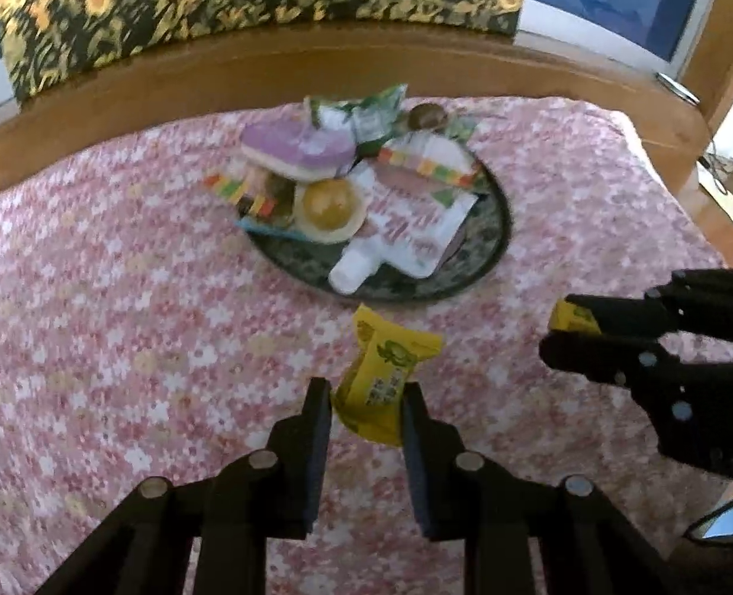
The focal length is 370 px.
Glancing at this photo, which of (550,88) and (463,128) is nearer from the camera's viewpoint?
(463,128)

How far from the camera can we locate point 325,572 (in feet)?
0.382

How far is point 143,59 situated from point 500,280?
0.309 meters

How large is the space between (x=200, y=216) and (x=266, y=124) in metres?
0.076

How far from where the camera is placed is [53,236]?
0.190 meters

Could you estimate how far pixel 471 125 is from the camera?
0.241 meters

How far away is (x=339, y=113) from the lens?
0.639 ft

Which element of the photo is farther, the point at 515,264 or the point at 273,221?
the point at 515,264

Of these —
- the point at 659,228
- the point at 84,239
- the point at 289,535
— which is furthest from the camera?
the point at 659,228

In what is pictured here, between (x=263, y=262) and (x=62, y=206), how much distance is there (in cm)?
18.1

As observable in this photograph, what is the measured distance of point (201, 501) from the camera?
0.067 m

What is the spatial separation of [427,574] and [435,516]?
83 mm

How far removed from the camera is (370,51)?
0.789 feet

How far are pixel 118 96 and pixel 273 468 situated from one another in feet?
0.915

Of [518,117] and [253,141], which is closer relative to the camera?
[253,141]

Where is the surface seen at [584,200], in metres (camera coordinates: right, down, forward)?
(0.192, -0.085, 0.269)

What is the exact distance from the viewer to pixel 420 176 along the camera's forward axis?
19.4 cm

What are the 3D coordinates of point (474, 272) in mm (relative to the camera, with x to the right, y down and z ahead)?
(61, -14, 199)

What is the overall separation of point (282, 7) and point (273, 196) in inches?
7.41

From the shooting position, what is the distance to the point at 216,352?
16.5 cm

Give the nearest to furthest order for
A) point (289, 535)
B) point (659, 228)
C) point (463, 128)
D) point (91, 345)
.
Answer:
point (289, 535) → point (91, 345) → point (463, 128) → point (659, 228)

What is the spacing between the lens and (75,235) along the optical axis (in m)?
0.192

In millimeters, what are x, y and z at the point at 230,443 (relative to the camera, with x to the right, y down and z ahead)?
(-60, 65, 144)
